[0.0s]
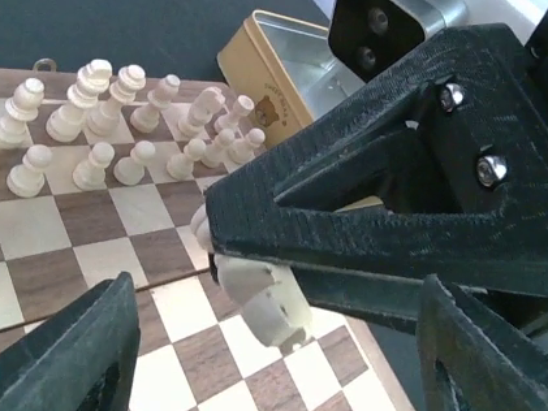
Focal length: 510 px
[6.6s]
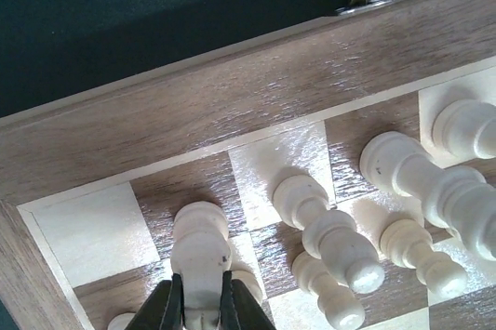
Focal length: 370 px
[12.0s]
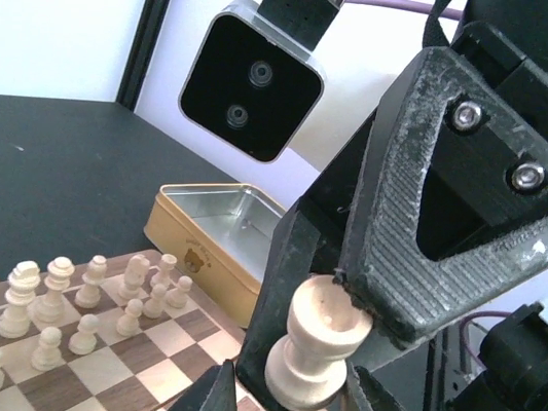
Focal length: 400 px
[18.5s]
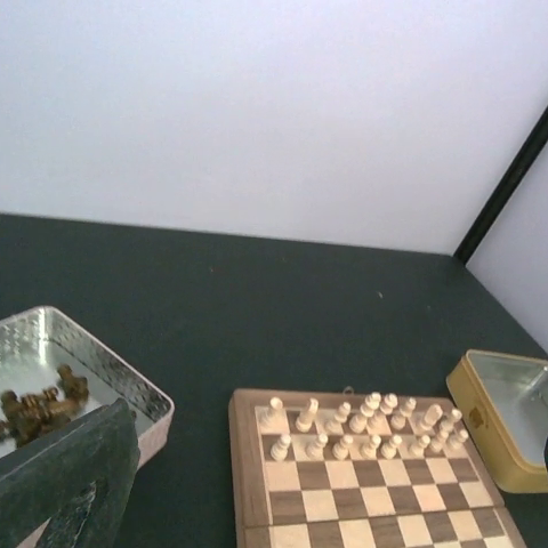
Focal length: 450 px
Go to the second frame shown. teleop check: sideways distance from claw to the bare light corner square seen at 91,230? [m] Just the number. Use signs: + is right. -0.034
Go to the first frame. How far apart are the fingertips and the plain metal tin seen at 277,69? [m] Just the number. 0.337
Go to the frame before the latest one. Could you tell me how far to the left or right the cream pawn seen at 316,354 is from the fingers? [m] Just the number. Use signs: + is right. 0.004
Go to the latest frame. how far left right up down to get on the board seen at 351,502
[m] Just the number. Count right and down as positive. 0.007, 0.301
